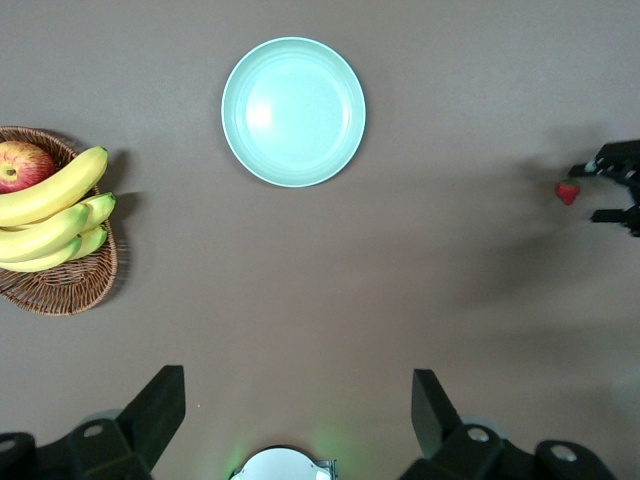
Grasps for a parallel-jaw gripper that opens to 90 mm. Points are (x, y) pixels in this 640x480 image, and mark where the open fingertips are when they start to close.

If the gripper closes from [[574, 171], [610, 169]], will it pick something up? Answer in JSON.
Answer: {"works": false, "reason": "misses"}

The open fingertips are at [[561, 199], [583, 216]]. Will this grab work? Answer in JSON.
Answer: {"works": false, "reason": "finger_hits_object"}

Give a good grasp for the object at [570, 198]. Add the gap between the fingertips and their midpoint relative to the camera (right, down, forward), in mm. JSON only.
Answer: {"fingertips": [[543, 180], [577, 201]], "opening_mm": 67, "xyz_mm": [367, -83, 594]}

